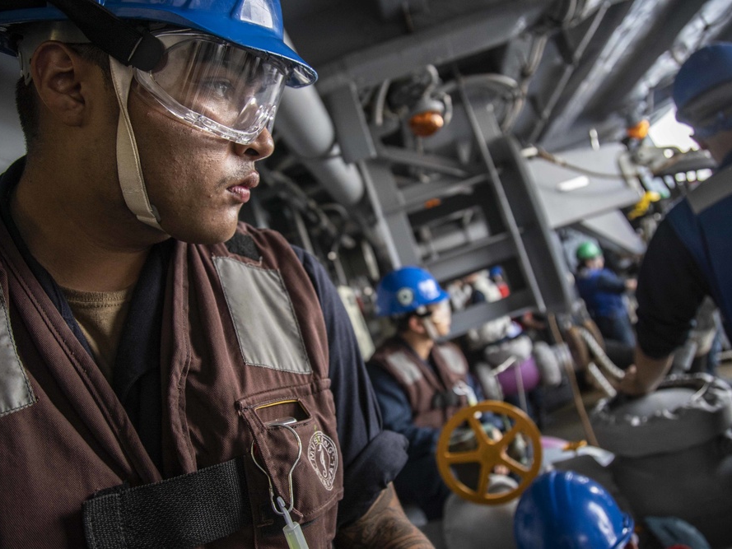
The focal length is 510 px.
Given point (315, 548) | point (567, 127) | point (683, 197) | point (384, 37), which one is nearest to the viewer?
point (315, 548)

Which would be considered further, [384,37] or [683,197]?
[384,37]

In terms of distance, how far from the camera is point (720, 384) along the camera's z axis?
2.34 metres

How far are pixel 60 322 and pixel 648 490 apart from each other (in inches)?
95.2

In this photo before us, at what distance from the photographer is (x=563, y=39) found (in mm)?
3910

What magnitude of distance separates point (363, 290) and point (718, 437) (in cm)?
578

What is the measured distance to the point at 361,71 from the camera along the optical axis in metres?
2.94

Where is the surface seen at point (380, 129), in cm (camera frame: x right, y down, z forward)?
(12, -117, 410)

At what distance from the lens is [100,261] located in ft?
3.37

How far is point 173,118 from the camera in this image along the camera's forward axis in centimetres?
95

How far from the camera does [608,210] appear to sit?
17.3 feet

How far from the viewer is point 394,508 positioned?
1310 millimetres

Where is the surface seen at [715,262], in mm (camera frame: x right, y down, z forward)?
(1291, -46, 1893)

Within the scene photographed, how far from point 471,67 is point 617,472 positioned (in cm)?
372

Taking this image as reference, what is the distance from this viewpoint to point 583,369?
245 inches

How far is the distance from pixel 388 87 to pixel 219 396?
3.23m

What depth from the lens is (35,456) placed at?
0.77 metres

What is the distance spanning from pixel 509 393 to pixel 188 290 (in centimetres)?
478

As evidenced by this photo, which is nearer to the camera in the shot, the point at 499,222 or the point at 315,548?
the point at 315,548

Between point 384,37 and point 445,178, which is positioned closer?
point 384,37

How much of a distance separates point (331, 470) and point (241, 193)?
62 cm

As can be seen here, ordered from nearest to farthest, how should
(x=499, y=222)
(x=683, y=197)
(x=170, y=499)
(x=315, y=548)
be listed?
(x=170, y=499), (x=315, y=548), (x=683, y=197), (x=499, y=222)

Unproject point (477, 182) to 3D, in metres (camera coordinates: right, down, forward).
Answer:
(0.86, -0.71, 3.92)
